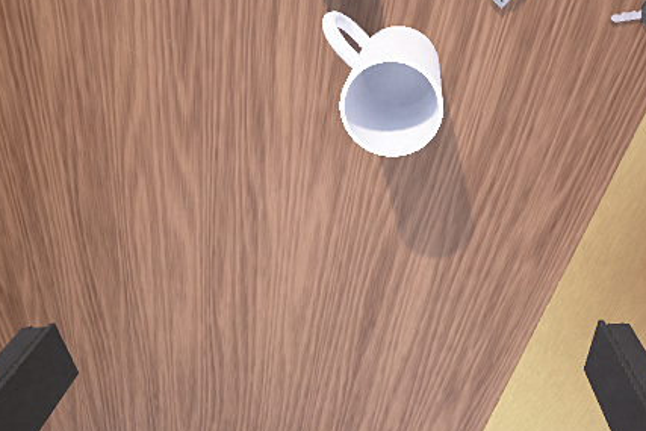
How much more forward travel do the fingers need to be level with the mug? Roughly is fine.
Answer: 34 centimeters
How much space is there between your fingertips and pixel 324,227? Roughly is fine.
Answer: 41 centimeters
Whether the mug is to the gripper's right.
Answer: Yes
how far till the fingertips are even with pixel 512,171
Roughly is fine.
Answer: 34 centimeters
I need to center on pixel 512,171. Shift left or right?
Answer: Right
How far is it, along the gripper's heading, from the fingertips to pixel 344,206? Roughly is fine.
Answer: 35 centimeters
